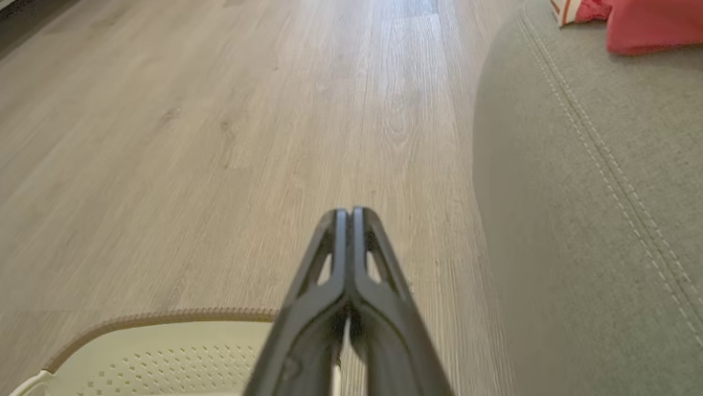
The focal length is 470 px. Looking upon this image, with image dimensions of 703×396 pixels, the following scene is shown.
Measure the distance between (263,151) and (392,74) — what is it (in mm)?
349

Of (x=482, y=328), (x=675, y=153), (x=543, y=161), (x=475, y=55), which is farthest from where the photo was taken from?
(x=475, y=55)

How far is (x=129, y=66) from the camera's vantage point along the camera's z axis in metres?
1.366

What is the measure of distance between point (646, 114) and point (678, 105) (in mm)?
16

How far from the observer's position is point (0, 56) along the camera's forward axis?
166.6cm

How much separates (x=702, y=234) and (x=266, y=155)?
77.8cm

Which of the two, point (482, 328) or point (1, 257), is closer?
point (482, 328)

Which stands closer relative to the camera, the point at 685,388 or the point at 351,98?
the point at 685,388

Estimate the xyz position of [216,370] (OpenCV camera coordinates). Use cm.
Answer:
(-13.8, 17.6, 50.9)

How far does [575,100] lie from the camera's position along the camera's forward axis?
31.8 centimetres

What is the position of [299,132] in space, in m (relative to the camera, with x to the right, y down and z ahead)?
(-0.106, -0.131, 0.957)

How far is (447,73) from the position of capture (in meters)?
1.023

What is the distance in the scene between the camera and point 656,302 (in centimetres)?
22.2

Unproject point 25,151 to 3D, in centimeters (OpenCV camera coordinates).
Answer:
(-77.6, -10.8, 111.1)

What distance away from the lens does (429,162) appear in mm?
821

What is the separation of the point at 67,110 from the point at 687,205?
54.31 inches

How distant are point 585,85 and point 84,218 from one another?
0.871 m

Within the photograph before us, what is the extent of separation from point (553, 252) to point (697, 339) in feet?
0.309

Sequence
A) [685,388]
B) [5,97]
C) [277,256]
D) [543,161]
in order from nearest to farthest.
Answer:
1. [685,388]
2. [543,161]
3. [277,256]
4. [5,97]

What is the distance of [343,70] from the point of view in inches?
43.91

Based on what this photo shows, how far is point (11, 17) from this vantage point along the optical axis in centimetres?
202.3

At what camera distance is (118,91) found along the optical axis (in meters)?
1.261
